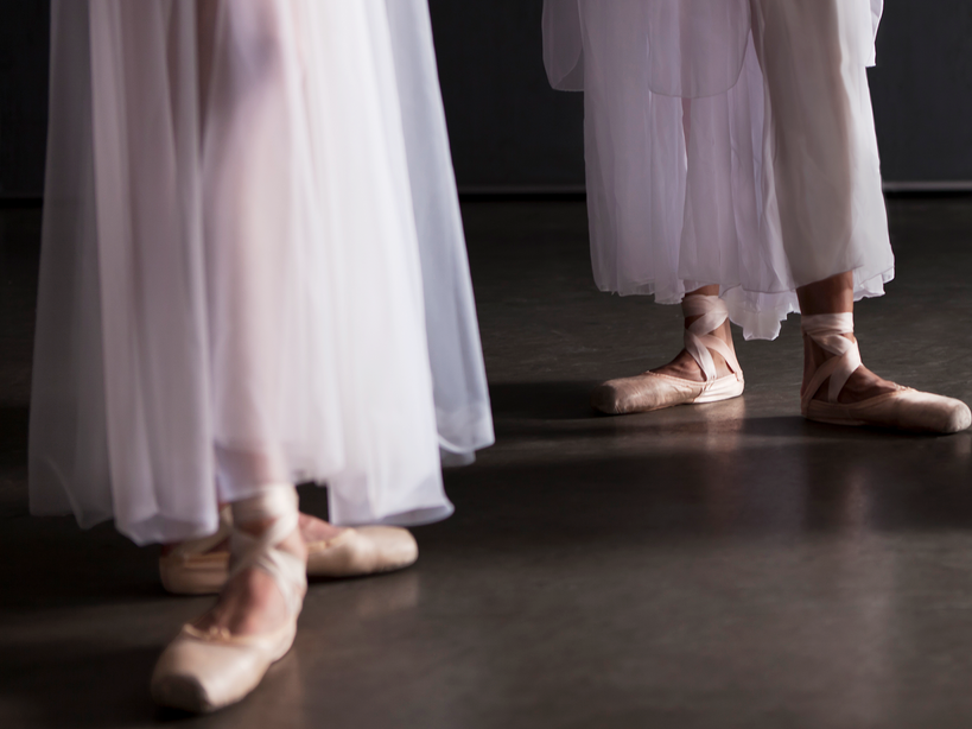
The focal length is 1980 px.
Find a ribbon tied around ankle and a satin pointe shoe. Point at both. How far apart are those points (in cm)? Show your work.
Ribbon tied around ankle: pixel (270, 542), depth ≈ 163.7 cm
Satin pointe shoe: pixel (321, 556), depth ≈ 177.6 cm
Gap across the image ≈ 3.6 cm
Depth gap = 177.6 - 163.7 = 13.9 cm
Total distance = √(gap across the image² + depth gap²) = √(3.6² + 13.9²) = 14.4 cm
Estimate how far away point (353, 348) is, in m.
1.656
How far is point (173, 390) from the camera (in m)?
1.611
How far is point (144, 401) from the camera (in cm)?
163.3
